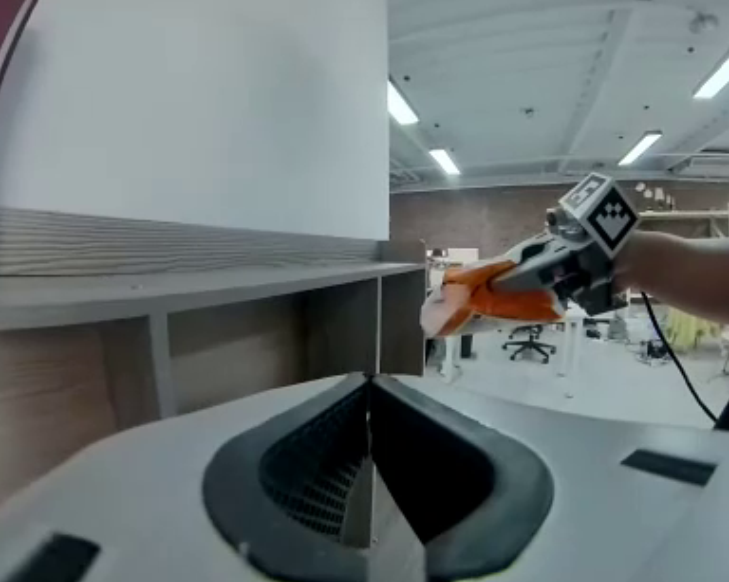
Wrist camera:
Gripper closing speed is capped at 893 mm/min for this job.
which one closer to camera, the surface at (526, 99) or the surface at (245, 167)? surface at (245, 167)
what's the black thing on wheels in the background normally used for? sitting on
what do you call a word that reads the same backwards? a palindrome
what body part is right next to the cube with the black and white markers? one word arm
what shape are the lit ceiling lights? long rectangles
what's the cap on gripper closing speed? 893 mm/min
